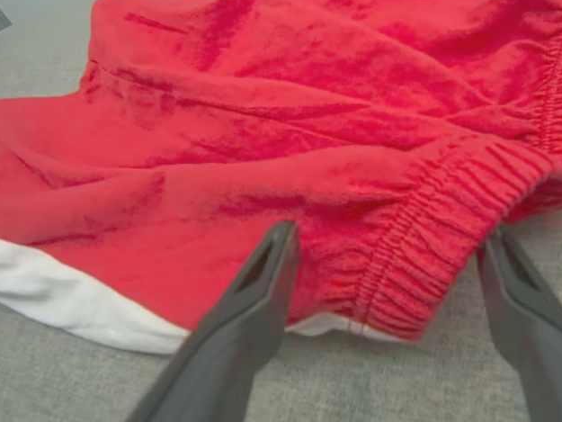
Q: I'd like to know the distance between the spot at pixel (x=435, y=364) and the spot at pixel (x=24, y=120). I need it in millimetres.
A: 233
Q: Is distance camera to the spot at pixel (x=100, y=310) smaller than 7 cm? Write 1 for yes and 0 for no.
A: 0
